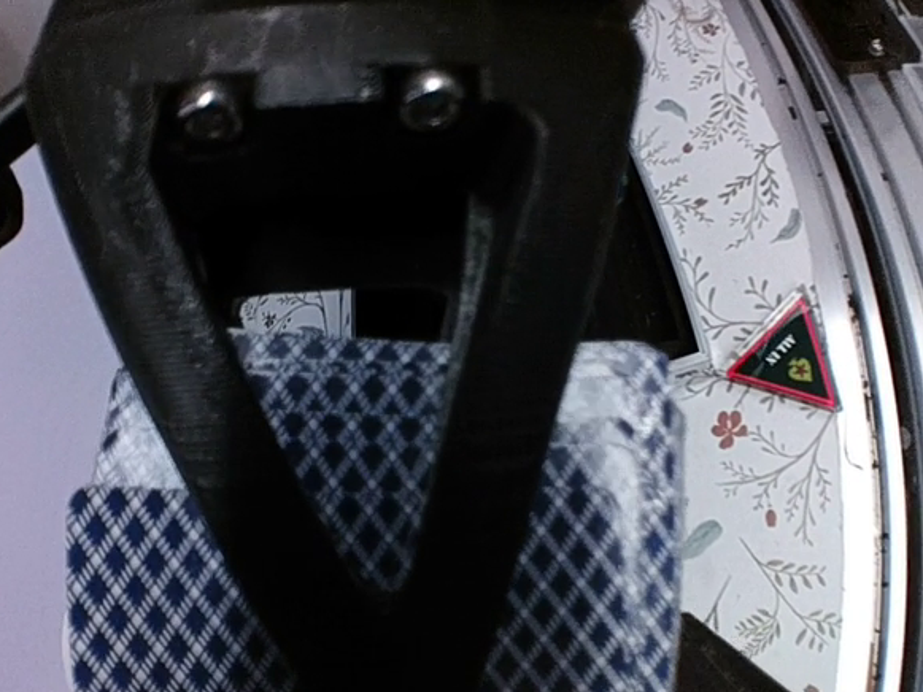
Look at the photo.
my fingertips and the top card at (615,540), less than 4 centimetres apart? nope
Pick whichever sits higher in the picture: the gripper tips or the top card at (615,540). the top card at (615,540)
